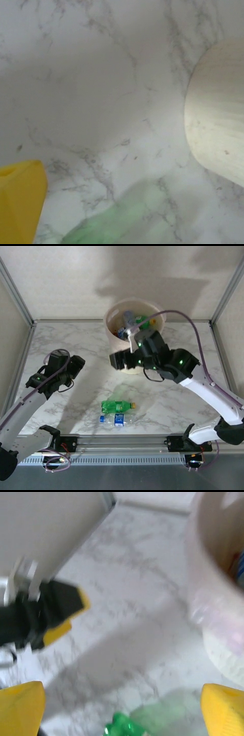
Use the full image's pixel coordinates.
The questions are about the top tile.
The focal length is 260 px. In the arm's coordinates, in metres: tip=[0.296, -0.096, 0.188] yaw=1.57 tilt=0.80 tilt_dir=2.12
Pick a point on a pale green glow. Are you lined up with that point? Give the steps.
Pale green glow: pixel (117, 226)
Going straight down, the gripper lands at: (22, 107)
Error right in the image ≈ 0.099 m
Error up in the image ≈ -0.159 m
Image right, in the arm's axes = (cos(yaw), sin(yaw)) = (cos(1.57), sin(1.57)) = (0.001, 1.000)
Image up, in the arm's axes = (-sin(yaw), cos(yaw)) = (-1.000, 0.001)
Move = error right * image right + error up * image up = 0.099 * (0.001, 1.000) + (-0.159) * (-1.000, 0.001) = (0.159, 0.099) m
Goal = tip + move = (0.296, -0.096) + (0.159, 0.099) = (0.455, 0.003) m
Distance to move = sqrt(0.159^2 + 0.099^2) = 0.187 m
Lined up (within 0.02 m)? 0.187 >= 0.02, so no
